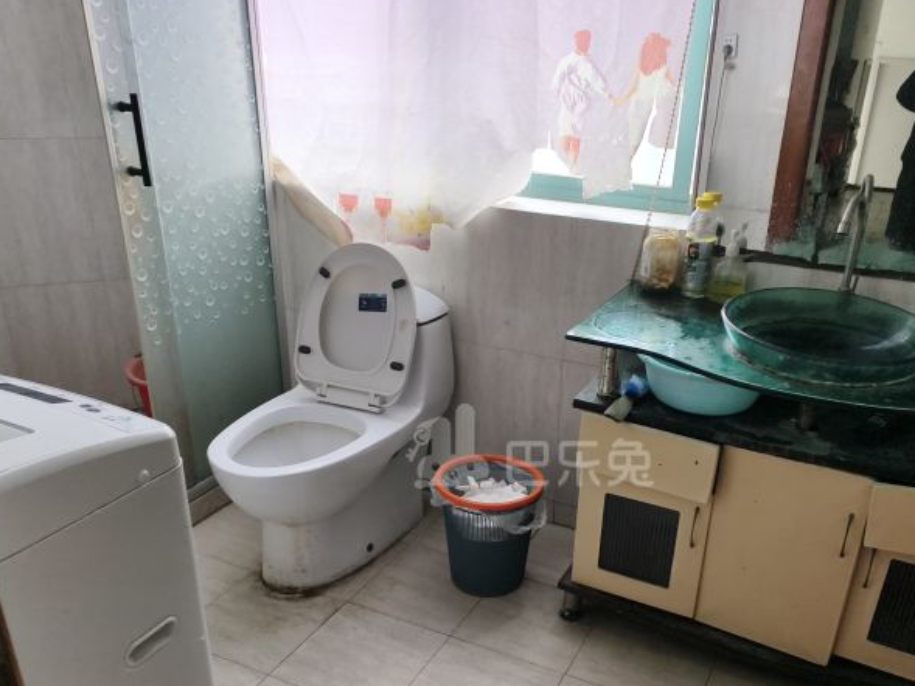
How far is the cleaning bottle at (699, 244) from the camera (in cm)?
197.1
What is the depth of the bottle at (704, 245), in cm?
197.1
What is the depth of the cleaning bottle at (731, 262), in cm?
196.1
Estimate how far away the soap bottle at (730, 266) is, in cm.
196.1
